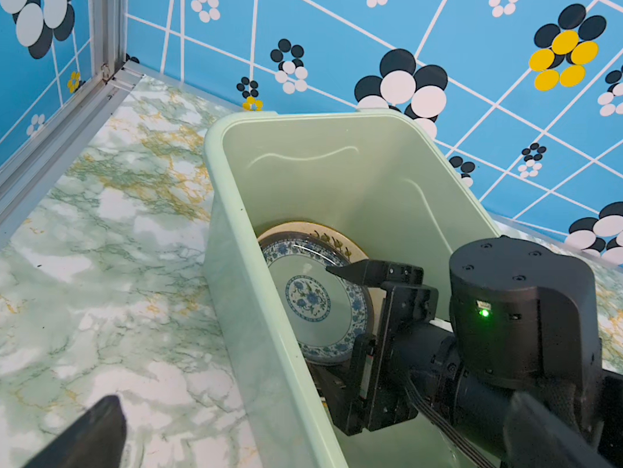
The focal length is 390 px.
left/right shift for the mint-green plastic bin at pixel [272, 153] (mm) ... left 36
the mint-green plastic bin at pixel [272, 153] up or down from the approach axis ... down
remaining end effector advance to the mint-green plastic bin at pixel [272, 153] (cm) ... 30.8
